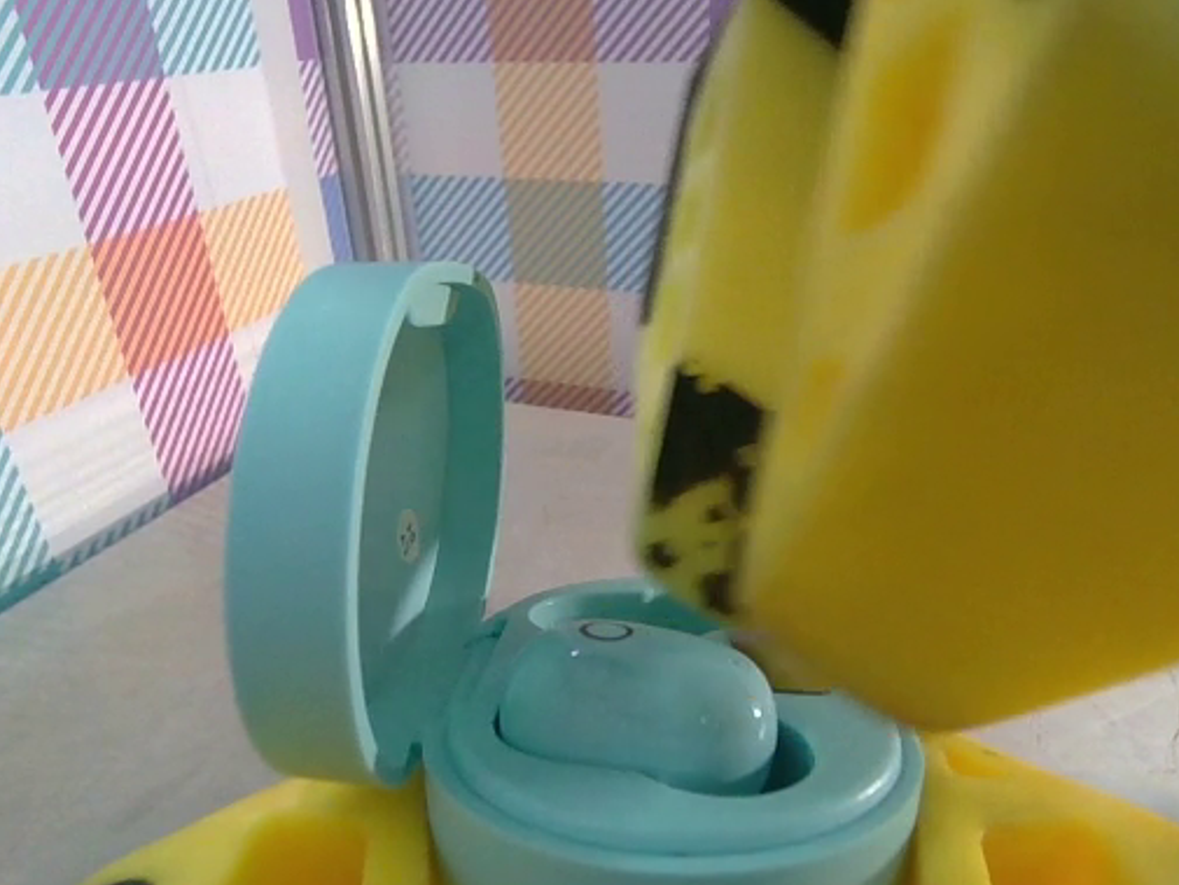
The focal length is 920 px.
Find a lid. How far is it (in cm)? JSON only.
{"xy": [316, 561], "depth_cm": 5.2}
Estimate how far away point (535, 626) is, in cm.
8.6
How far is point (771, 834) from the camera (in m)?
0.056
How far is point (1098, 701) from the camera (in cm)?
41.6
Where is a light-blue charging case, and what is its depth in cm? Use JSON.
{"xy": [596, 879], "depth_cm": 5.4}
